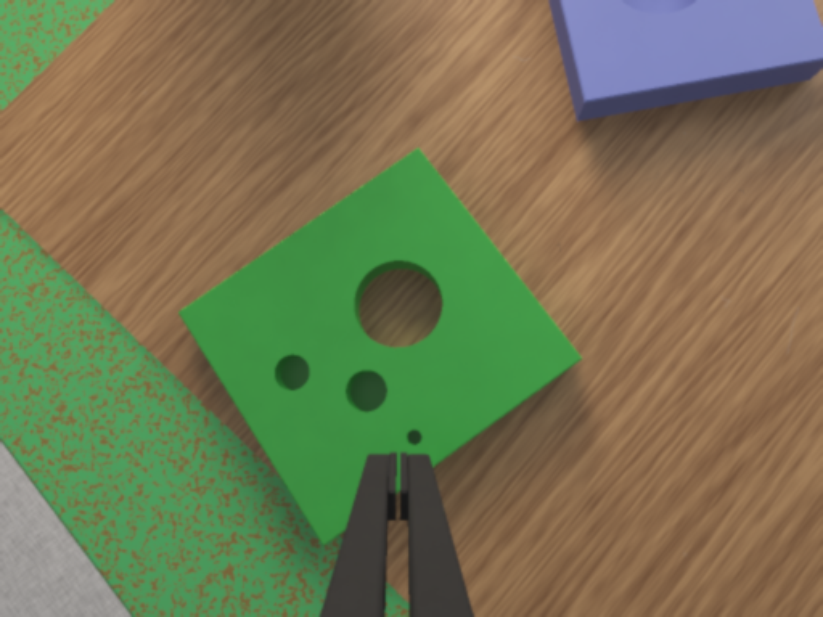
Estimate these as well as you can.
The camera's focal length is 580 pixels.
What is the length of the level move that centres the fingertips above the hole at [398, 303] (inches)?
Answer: 2 in.
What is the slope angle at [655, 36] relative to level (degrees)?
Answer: 0°.
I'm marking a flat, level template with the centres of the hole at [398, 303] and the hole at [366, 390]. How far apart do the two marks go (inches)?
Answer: 1 in.
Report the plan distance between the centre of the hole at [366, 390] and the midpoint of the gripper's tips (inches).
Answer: 1 in.
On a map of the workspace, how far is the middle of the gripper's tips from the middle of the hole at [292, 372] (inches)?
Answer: 2 in.
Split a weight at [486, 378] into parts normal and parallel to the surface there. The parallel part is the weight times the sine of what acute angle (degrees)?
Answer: 0°.
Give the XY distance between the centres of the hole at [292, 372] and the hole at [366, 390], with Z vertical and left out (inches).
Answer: 1 in.
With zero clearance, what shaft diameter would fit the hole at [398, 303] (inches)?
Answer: 1 in.
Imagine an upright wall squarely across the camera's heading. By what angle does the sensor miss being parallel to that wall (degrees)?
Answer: 78°.
